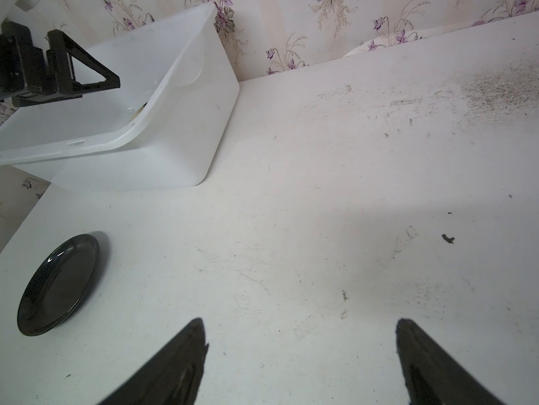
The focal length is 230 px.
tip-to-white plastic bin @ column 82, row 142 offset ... Left: 27 cm, then up: 2 cm, then forward: 22 cm.
